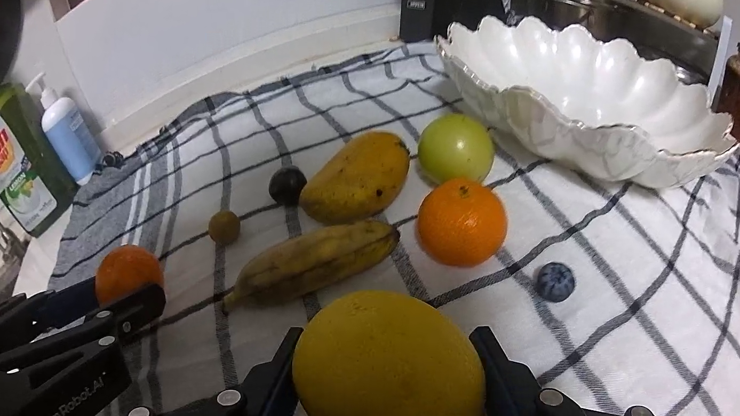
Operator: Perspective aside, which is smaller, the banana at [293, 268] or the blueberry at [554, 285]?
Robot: blueberry
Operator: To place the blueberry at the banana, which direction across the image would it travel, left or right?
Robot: left
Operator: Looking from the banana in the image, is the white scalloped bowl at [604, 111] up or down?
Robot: up
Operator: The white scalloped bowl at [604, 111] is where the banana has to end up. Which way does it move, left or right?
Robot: right
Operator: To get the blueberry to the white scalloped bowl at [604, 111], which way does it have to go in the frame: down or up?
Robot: up
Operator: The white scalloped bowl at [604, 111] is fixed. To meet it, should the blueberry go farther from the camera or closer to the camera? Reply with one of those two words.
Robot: farther
